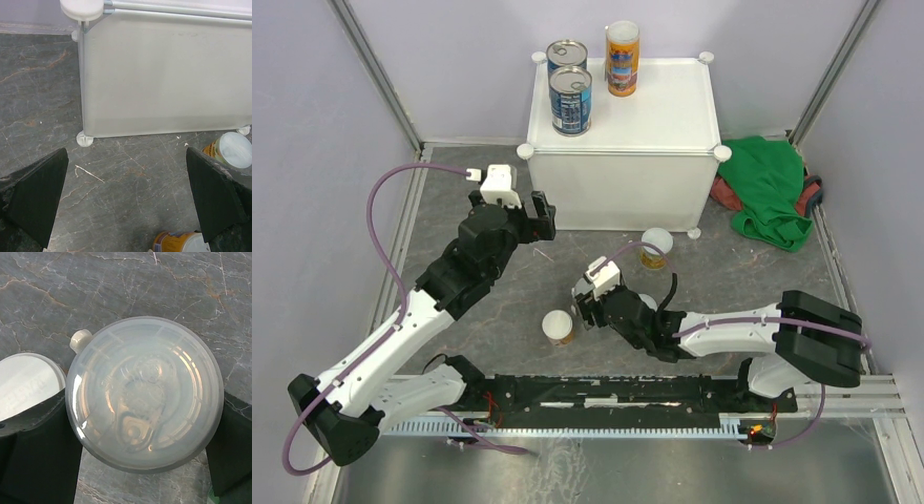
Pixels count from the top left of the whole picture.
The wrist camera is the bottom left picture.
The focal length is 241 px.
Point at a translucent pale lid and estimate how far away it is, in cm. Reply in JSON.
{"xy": [143, 393], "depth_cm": 9.7}
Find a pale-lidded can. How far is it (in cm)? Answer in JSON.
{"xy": [18, 387], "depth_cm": 17.0}
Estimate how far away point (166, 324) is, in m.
0.11
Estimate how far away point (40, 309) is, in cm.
27.1
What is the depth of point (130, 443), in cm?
9.3
